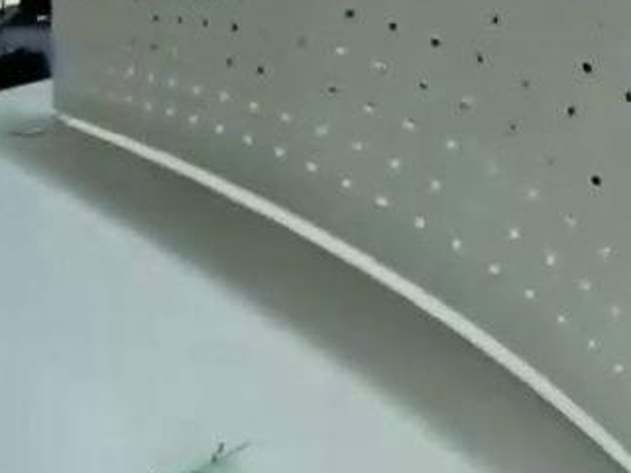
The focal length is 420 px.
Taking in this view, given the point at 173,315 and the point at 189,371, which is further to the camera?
the point at 173,315

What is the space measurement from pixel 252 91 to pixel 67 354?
0.659 feet

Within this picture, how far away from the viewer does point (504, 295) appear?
23.0 cm

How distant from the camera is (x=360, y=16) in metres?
0.216

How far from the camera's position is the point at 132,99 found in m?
0.325

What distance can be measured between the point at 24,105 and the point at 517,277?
0.559 meters

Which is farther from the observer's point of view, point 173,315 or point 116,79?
point 116,79

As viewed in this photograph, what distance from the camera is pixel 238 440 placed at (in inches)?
5.72

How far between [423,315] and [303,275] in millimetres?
79

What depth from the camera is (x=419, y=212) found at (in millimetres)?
243

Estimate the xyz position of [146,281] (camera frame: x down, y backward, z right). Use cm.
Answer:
(2.2, -20.6, -8.9)

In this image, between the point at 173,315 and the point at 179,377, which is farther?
the point at 173,315

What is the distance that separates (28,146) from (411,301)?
356 mm

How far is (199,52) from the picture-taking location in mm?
275

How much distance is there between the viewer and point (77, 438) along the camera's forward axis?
0.122m

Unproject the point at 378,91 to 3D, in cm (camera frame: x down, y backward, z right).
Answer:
(-8.4, -22.9, 3.9)

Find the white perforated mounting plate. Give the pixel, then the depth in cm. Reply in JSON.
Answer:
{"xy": [451, 126], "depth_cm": 21.6}

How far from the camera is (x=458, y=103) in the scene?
209mm
